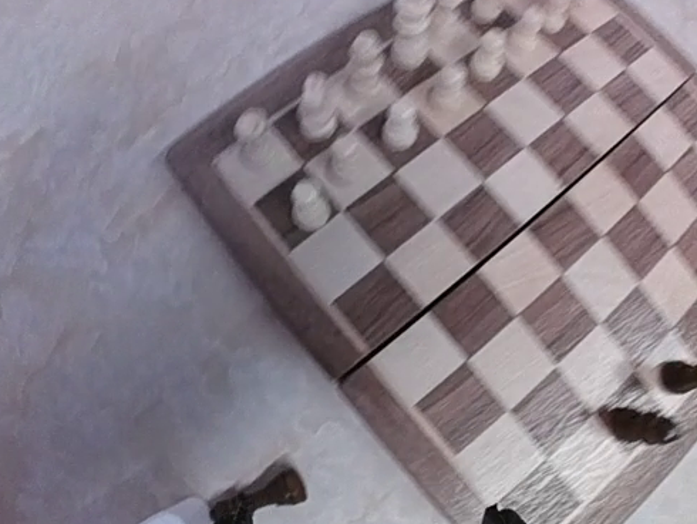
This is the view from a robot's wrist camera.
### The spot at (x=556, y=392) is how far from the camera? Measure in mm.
209

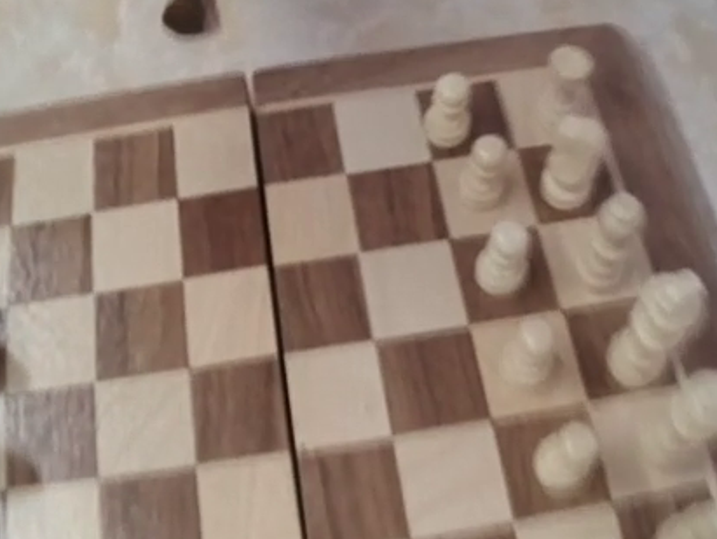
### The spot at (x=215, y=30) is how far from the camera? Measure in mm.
366

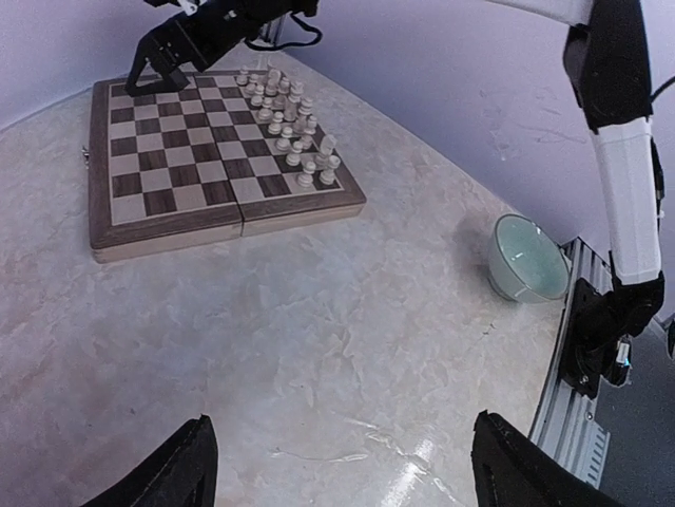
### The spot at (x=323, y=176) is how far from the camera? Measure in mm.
403

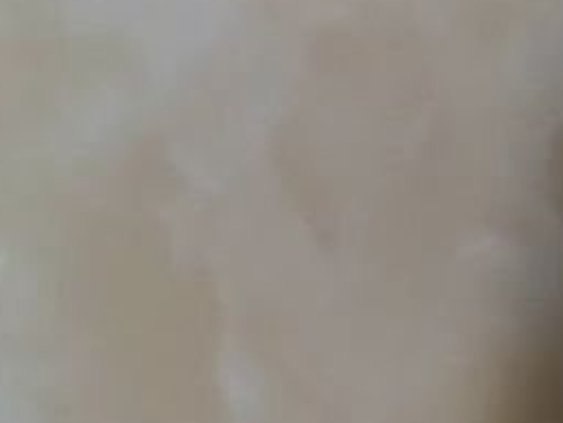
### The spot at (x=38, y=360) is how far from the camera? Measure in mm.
112

